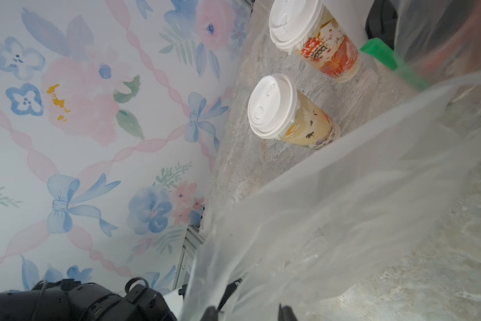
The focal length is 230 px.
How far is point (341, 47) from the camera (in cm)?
38.2
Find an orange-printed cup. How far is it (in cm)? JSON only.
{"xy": [305, 31], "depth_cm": 32.6}
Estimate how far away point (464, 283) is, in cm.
30.0
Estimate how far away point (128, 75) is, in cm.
60.4
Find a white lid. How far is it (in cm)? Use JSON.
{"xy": [272, 101], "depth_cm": 33.4}
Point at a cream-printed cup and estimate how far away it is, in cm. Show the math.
Location: (286, 118)
Edge pixels: (270, 138), (308, 99)
Apparent size = sqrt((308 - 270)^2 + (138 - 99)^2) = 54 px
Physical size ≈ 8.0 cm
Depth = focal length * physical size / apparent size = 230 * 8.0 / 54 = 34.1 cm
